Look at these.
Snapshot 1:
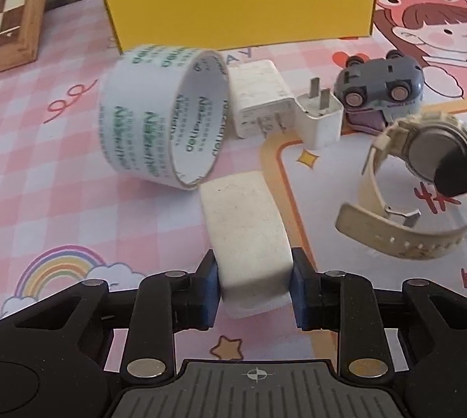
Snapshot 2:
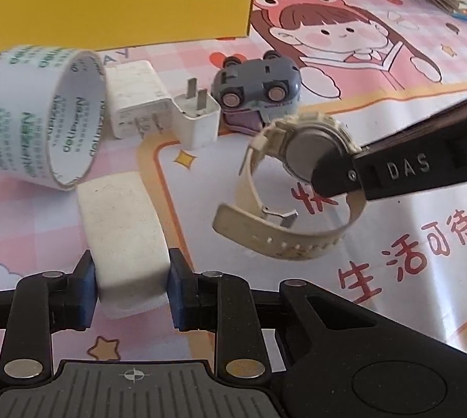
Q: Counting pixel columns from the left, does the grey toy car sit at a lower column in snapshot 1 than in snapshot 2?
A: no
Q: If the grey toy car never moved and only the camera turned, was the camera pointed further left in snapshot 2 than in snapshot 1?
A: no
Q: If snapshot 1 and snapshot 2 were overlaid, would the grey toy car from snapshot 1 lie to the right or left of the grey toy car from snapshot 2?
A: right
